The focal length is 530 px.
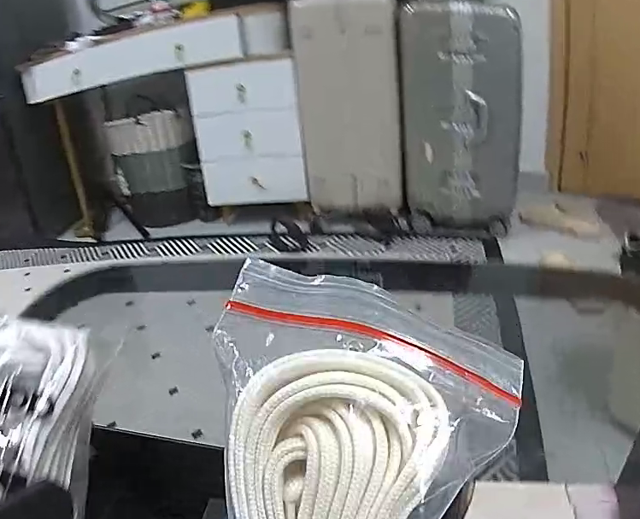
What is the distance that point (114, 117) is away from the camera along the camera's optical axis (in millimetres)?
2091

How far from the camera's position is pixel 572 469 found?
0.294m

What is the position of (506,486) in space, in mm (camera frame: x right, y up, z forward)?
(107, -124, 263)

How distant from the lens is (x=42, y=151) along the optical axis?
184.7 cm

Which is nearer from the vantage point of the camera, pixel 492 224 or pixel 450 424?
pixel 450 424

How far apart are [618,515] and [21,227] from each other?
2.161 m

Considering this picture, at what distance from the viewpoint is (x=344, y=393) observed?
0.356ft

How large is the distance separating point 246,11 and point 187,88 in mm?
310

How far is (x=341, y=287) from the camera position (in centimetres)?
12.8

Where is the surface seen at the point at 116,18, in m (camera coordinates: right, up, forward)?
(-0.727, 0.941, 1.712)

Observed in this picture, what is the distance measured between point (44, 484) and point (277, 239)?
156.1 cm

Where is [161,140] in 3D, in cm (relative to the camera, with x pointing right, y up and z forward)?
(-53.7, 43.4, 174.7)

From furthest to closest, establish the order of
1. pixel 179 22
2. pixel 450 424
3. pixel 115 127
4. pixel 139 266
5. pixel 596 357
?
pixel 115 127, pixel 179 22, pixel 139 266, pixel 596 357, pixel 450 424

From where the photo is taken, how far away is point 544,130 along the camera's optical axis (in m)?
1.904

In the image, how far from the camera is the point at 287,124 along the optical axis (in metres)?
1.603

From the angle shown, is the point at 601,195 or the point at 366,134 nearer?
the point at 366,134

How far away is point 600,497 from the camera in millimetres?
248

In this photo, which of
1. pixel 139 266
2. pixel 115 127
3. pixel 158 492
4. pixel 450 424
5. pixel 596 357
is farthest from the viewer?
pixel 115 127

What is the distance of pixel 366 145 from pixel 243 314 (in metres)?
1.509

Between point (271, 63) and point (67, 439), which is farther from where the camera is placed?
point (271, 63)

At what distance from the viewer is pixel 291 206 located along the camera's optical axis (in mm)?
1764

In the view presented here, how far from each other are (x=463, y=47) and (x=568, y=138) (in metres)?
0.782

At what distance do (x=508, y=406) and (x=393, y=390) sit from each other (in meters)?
0.030
